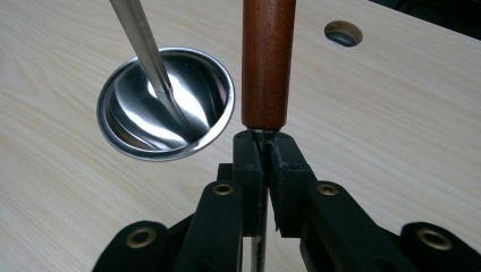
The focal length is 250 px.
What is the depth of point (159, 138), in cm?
24.7
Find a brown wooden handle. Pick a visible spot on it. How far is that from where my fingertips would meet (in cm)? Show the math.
Where the fingertips would meet: at (259, 150), depth ~ 11.2 cm
Brown wooden handle: at (269, 14), depth ~ 8.1 cm
Forward = object depth - fingertip depth = 8.1 - 11.2 = -3.1 cm
Right of the fingertips ~ 0.1 cm
Down from the fingertips ~ -4.7 cm
Distance = sqrt(forward**2 + right**2 + down**2) = sqrt((-3.1)**2 + 0.1**2 + (-4.7)**2) = 5.6 cm
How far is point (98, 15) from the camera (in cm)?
33.3
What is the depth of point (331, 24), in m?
0.338
